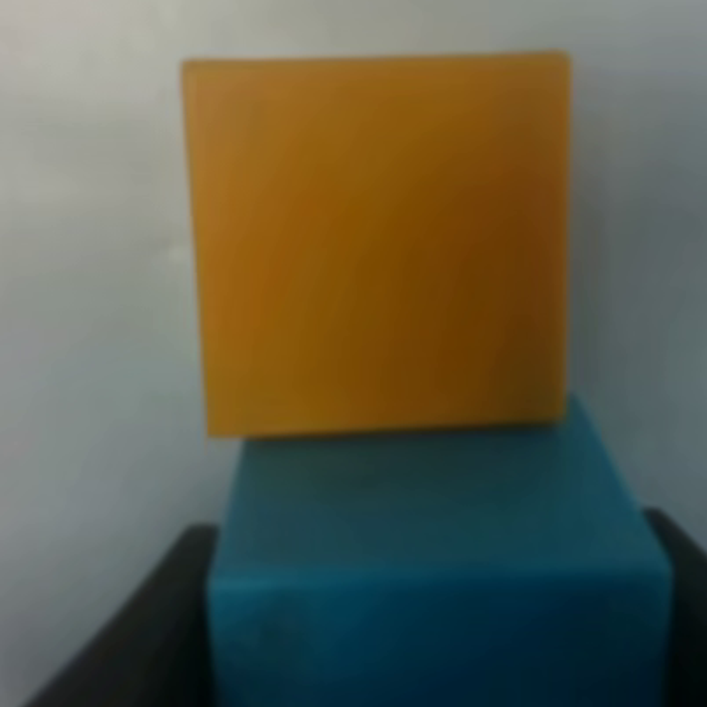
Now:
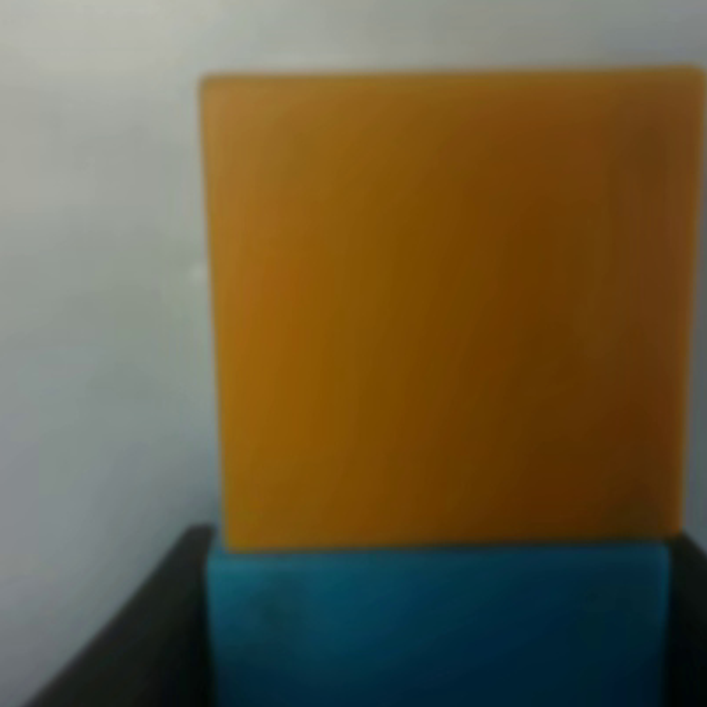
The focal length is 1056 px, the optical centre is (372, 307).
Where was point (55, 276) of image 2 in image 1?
[56, 256]
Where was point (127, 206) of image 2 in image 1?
[116, 197]
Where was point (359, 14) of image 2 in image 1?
[308, 39]
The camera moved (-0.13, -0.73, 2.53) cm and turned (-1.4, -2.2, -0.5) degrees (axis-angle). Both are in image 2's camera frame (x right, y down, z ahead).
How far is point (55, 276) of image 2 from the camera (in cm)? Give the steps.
Same point in image 1: (56, 256)
Lens distortion: small
Without the rotation = (56, 256) rotated by (1.4, 2.2, 0.5) degrees = (100, 228)
Disparity in y = 228 − 276 = -48 px
Pixels from centre = 228 − 307 = -79 px
Depth = (focal length × move down − pixels from centre × move ahead) / disparity = (1056 × (-0.73) − (-79) × 2.53) / (-48) = (-770.88 − (-199.87)) / (-48) = -571.01 / (-48) = 11.9 cm
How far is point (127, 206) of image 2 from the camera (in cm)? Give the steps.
Same point in image 1: (116, 197)
Lens distortion: small
Without the rotation = (116, 197) rotated by (1.4, 2.2, 0.5) degrees = (159, 170)
Disparity in y = 170 − 206 = -36 px
Pixels from centre = 170 − 307 = -137 px
Depth = (focal length × move down − pixels from centre × move ahead) / disparity = (1056 × (-0.73) − (-137) × 2.53) / (-36) = (-770.88 − (-346.61)) / (-36) = -424.27 / (-36) = 11.8 cm
